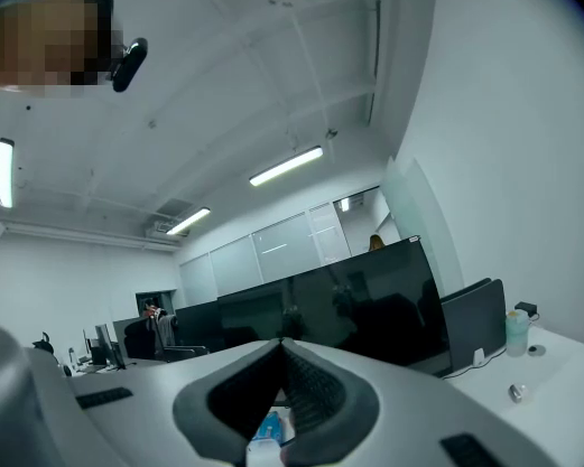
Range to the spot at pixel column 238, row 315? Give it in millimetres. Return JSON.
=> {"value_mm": 445}
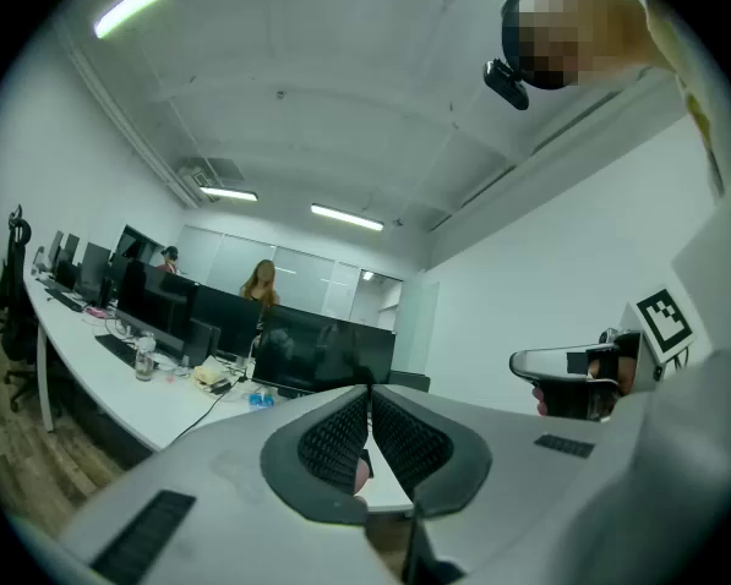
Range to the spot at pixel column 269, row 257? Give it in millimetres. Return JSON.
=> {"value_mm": 3177}
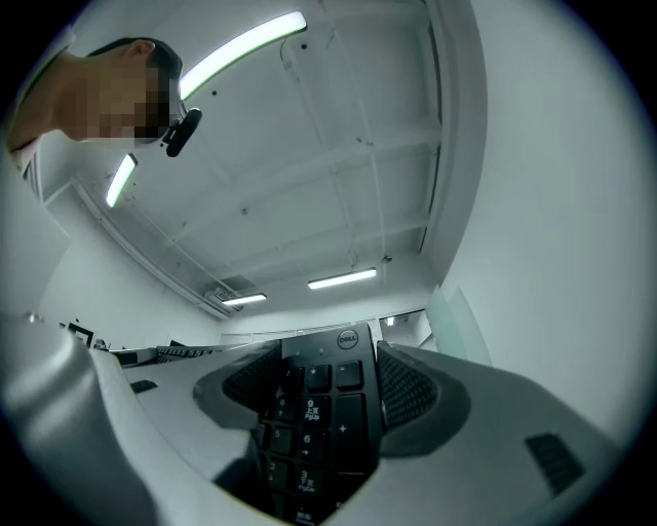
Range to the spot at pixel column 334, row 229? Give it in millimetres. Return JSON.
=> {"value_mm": 2765}
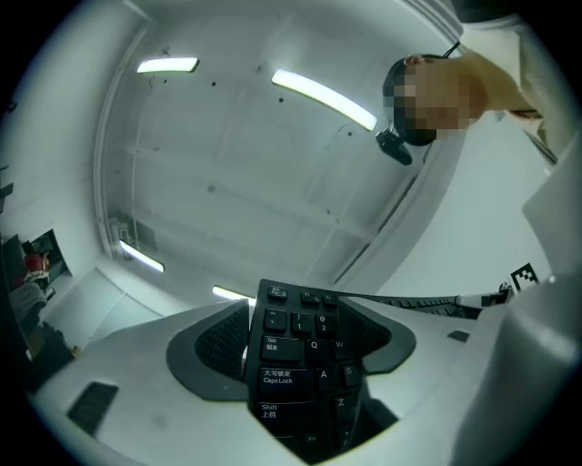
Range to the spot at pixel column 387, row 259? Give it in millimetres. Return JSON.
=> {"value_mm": 1963}
